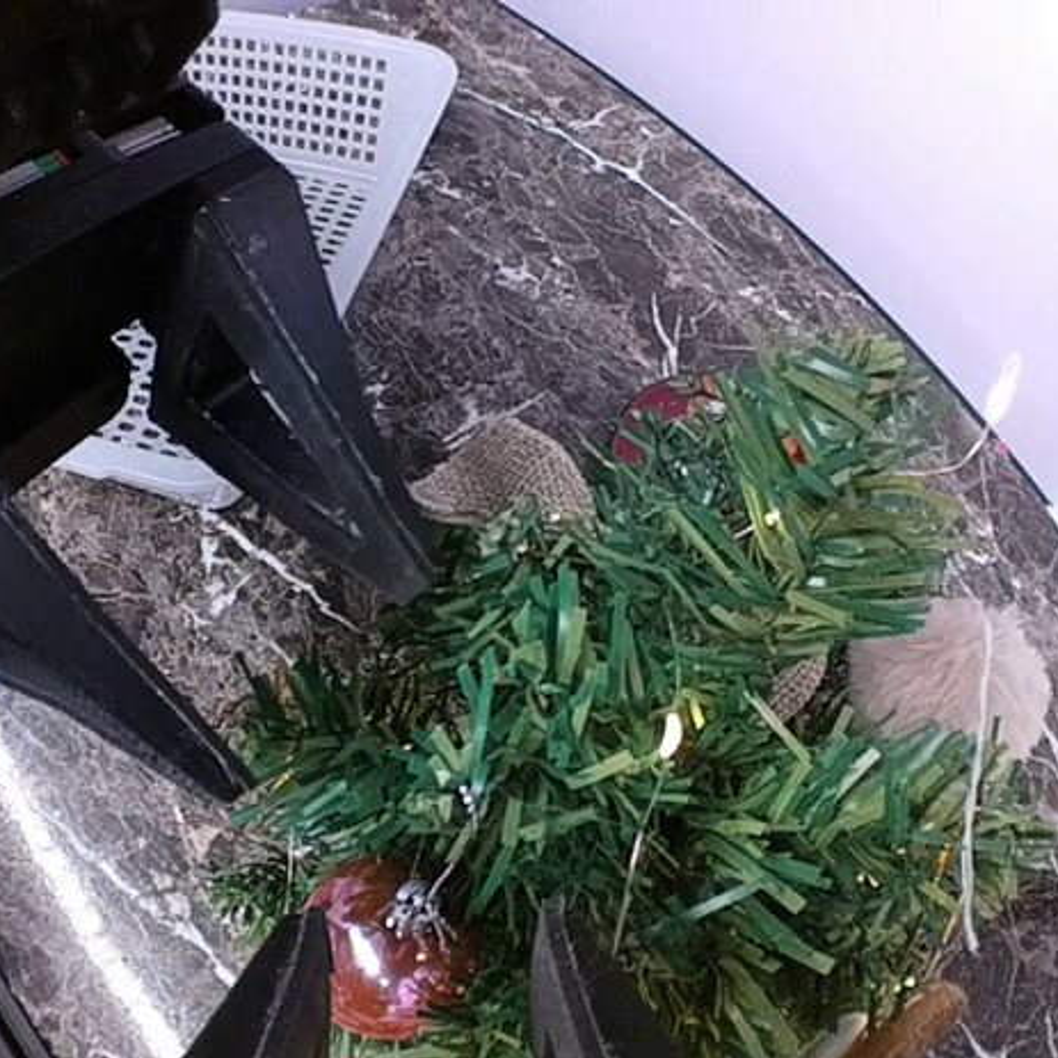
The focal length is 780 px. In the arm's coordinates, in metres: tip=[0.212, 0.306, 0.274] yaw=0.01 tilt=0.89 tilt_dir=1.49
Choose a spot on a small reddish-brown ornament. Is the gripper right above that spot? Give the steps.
Small reddish-brown ornament: at (401, 960)
Spot straight below the gripper: (399, 928)
Gap right in the picture ≈ 0.001 m
Gap up in the picture ≈ -0.007 m
Picture right, in the arm's axes = (cos(yaw), sin(yaw)) = (cos(0.01), sin(0.01)) = (1.000, 0.010)
Picture up, in the arm's axes = (-sin(yaw), cos(yaw)) = (-0.010, 1.000)
Move = gap right × picture right + gap up × picture up = 0.001 × (1.000, 0.010) + (-0.007) × (-0.010, 1.000) = (0.001, -0.007) m
Target = tip + move = (0.212, 0.306) + (0.001, -0.007) = (0.213, 0.299) m
Length of the move = √(0.001² + (-0.007)²) = 0.007 m
Lined up (within 0.02 m)? 0.007 < 0.02, so yes
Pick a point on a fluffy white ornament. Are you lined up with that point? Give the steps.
Fluffy white ornament: at (919, 679)
Spot straight below the gripper: (399, 928)
Gap right in the picture ≈ 0.114 m
Gap up in the picture ≈ 0.045 m
Picture right, in the arm's axes = (cos(yaw), sin(yaw)) = (cos(0.01), sin(0.01)) = (1.000, 0.010)
Picture up, in the arm's axes = (-sin(yaw), cos(yaw)) = (-0.010, 1.000)
Move = gap right × picture right + gap up × picture up = 0.114 × (1.000, 0.010) + 0.045 × (-0.010, 1.000) = (0.114, 0.046) m
Target = tip + move = (0.212, 0.306) + (0.114, 0.046) = (0.326, 0.352) m
Length of the move = √(0.114² + 0.046²) = 0.123 m
Lined up (within 0.02 m)? 0.123 ≥ 0.02, so no
